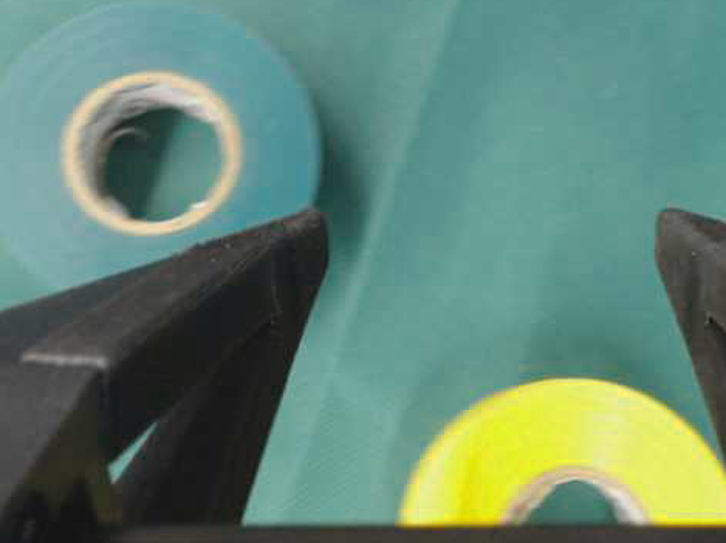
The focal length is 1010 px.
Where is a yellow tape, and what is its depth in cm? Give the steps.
Location: (530, 438)
Edge pixels: (426, 452), (711, 452)
Apparent span = 711 - 426 = 285 px
Actual span ≈ 6.2 cm
Distance = focal length * actual span / apparent span = 1010 * 6.2 / 285 = 22.0 cm
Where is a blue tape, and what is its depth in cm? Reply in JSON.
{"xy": [68, 248], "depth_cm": 21.2}
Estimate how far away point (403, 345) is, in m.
0.234
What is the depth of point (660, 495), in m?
0.218
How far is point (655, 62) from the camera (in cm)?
25.9
